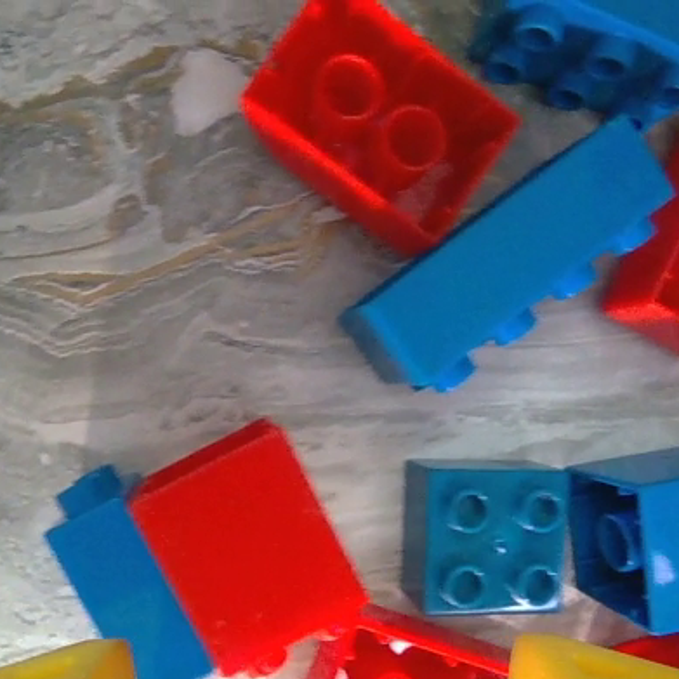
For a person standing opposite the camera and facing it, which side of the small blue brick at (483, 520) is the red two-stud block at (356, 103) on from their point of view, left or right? Right.
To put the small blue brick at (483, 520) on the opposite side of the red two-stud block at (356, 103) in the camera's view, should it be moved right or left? Left.
